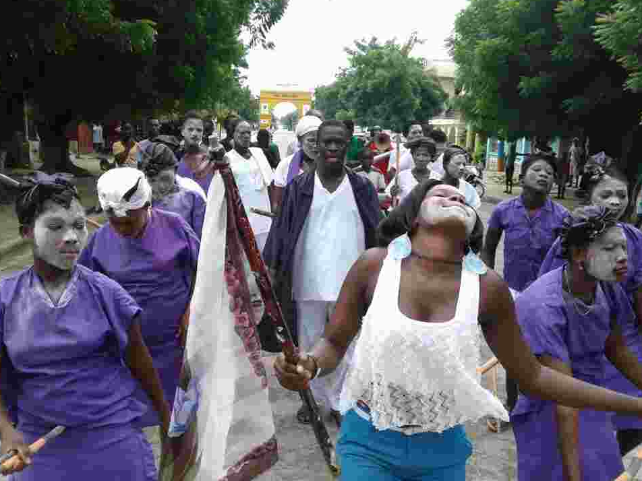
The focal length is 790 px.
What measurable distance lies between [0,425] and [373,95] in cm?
4593

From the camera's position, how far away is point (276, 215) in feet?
17.6

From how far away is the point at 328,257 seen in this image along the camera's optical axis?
5247 millimetres

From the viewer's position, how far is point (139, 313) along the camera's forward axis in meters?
2.92

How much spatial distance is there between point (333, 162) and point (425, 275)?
272cm

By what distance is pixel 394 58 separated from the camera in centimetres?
4704

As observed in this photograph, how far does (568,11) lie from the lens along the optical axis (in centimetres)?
1658

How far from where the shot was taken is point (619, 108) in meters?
18.8

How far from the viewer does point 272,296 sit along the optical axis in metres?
2.61

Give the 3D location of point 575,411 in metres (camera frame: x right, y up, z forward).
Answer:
(1.00, -0.67, 3.11)

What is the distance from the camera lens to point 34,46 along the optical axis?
45.9ft

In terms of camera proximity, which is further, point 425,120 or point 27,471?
point 425,120

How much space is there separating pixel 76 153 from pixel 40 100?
19762 mm

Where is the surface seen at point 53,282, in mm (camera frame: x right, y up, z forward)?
(-983, -155, 2887)

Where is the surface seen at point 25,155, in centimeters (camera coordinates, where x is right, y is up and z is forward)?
(-993, 287, 2641)

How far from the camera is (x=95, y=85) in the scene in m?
20.8

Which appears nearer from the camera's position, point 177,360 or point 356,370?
point 356,370

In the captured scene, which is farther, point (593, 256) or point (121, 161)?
point (121, 161)

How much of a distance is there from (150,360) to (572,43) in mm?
16230

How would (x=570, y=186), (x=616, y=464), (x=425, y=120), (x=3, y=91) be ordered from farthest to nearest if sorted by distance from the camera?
(x=425, y=120), (x=570, y=186), (x=3, y=91), (x=616, y=464)

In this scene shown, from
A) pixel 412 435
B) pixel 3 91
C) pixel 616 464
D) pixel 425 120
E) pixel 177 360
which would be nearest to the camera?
pixel 412 435

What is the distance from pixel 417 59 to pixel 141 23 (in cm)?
3789

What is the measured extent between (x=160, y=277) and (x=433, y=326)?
1787mm
